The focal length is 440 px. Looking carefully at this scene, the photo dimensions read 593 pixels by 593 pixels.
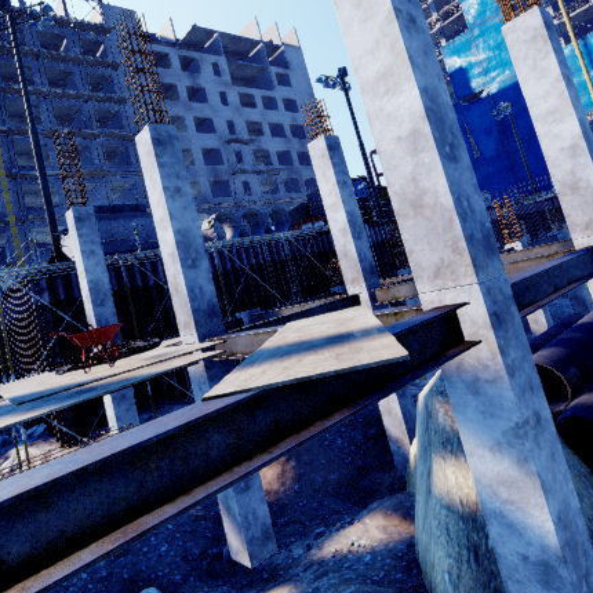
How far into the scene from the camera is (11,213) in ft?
106

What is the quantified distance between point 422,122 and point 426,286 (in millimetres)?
1583

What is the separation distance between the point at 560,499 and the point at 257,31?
68786 mm

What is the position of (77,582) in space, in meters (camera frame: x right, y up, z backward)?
(-4.28, -5.50, -8.71)

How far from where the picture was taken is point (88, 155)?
38027mm

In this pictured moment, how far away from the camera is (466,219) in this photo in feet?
14.1

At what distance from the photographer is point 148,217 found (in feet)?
72.3

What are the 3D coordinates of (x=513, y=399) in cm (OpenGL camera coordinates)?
(186, -86, -425)

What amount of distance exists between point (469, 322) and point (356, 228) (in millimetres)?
7356

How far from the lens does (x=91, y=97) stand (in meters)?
39.7

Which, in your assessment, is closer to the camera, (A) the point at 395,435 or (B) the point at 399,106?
(B) the point at 399,106

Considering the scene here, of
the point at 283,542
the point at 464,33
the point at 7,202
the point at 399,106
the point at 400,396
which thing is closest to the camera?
the point at 399,106

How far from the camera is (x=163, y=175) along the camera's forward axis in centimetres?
777

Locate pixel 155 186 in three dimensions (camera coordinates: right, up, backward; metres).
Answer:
(-2.68, 2.09, -7.90)

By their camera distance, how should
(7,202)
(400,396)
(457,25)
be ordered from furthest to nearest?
(457,25) > (7,202) > (400,396)

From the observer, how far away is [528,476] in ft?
14.2

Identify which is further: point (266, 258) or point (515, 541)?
point (266, 258)

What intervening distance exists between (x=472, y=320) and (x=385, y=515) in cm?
692

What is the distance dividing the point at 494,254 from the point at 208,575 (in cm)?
844

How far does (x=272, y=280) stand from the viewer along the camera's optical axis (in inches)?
850

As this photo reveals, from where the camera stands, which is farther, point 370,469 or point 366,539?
point 370,469

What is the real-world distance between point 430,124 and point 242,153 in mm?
52553

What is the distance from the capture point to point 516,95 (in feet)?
182
